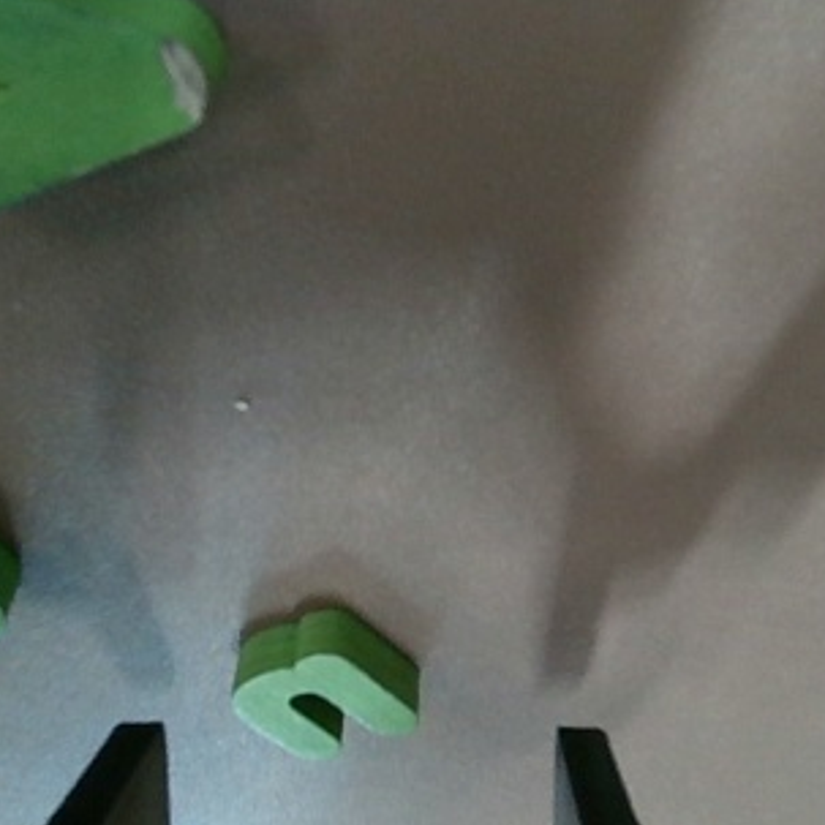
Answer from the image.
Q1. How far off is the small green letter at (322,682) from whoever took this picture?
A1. Around 14.8 cm

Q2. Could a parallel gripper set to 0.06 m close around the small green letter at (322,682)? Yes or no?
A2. Yes

